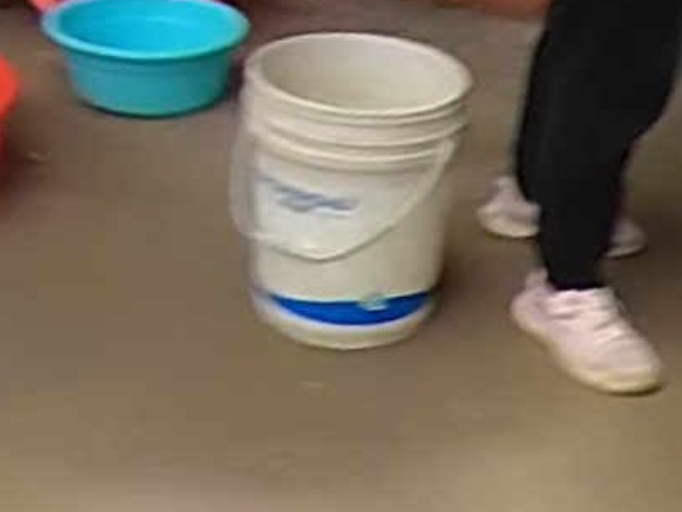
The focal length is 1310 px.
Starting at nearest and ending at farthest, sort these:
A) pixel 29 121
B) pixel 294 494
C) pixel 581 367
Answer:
1. pixel 294 494
2. pixel 581 367
3. pixel 29 121

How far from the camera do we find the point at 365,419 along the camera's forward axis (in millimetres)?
1703

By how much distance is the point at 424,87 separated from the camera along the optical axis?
66.11 inches

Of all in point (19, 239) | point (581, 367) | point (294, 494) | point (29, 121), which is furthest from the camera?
point (29, 121)

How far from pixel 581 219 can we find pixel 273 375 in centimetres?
53.6

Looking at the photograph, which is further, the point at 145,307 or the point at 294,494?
the point at 145,307

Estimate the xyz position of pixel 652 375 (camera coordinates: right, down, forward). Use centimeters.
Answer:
(41.8, 16.0, 172.6)

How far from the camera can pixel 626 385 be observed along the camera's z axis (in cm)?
172.0

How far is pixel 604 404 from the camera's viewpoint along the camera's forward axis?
1704 millimetres

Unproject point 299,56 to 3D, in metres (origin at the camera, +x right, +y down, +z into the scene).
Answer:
(-0.056, -0.271, 1.802)

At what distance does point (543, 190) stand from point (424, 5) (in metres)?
1.007

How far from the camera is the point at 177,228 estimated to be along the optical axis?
1961mm

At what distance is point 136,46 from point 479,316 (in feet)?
3.181

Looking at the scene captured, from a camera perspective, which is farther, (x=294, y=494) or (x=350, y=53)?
(x=350, y=53)

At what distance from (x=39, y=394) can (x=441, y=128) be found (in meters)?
0.636

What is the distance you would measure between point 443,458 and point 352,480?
12.9 centimetres

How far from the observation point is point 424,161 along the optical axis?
164.1cm

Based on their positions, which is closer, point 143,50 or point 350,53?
point 350,53

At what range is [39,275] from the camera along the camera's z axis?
1971 millimetres

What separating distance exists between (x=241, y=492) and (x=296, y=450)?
0.091 m

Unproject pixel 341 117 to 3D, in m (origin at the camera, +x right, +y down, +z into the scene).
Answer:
(0.002, -0.174, 1.658)

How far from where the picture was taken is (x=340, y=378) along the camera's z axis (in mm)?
1772

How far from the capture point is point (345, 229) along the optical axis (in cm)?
171.5
